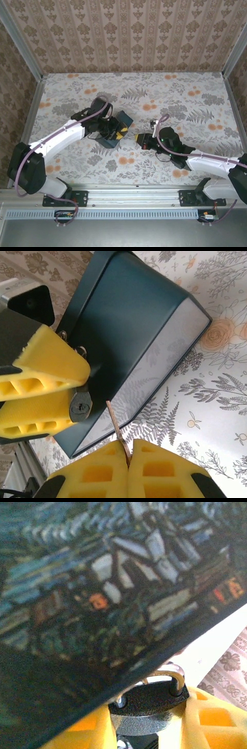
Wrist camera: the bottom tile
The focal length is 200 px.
Question: How far is the tiny black padlock at pixel (x=148, y=703) from the end of the gripper fingers? No need to be exact.
Answer: ~12 millimeters

